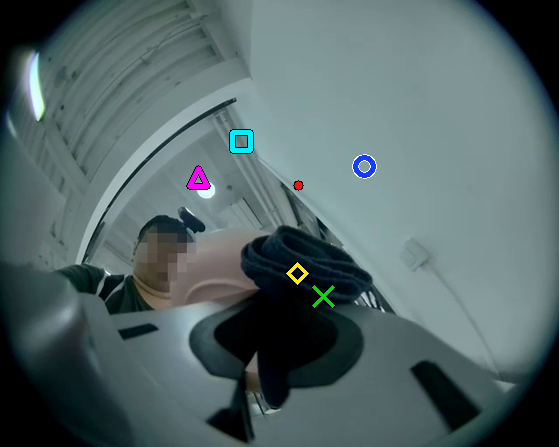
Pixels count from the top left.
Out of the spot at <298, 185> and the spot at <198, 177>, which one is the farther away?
The spot at <198, 177>.
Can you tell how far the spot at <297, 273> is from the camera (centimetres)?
Around 8.4 cm.
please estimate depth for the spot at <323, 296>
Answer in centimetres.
Around 7.7 cm.
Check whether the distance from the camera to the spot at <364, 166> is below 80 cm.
Yes.
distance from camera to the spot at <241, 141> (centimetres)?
Around 273.5 cm.
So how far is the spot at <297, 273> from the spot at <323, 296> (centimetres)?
Around 2.3 cm.
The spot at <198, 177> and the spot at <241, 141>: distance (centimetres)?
Around 157.3 cm.
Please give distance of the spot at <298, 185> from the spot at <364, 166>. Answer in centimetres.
Around 90.6 cm.
